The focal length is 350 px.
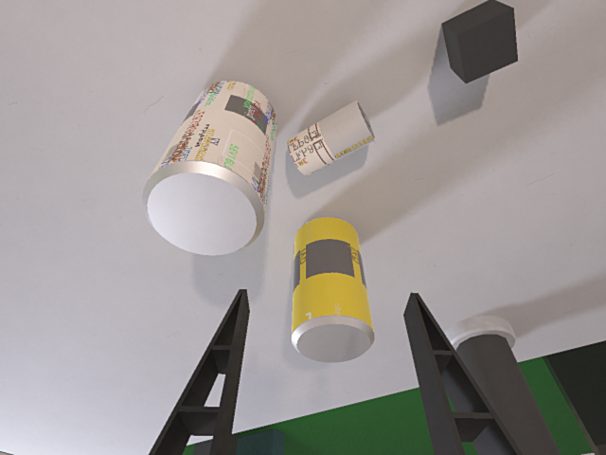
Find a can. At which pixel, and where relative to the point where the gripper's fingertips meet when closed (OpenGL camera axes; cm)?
(215, 172), offset (-5.3, 5.7, -3.1)

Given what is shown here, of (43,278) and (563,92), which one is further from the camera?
(43,278)

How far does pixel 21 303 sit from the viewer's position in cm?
44.4

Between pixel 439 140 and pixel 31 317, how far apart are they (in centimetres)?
54.1

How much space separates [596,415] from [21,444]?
1651 mm

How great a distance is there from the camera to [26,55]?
249 mm

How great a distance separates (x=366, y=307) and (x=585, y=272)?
299mm

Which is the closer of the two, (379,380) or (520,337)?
(520,337)

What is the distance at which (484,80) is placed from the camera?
0.847ft

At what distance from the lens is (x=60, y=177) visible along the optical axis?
31.7cm

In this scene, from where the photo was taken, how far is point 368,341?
27.1 cm

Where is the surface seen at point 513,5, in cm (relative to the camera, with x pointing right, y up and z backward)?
(13.7, 14.5, -22.7)

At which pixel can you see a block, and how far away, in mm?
(481, 40), 212 mm

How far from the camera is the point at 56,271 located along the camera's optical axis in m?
0.403

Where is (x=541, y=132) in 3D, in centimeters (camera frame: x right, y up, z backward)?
(19.5, 7.8, -28.6)

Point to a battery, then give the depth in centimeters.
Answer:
(330, 138), 25.6 centimeters

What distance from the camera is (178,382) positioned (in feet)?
1.932

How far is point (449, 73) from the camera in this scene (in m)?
0.255

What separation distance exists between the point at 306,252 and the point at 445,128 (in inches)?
6.16

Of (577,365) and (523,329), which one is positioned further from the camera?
(577,365)
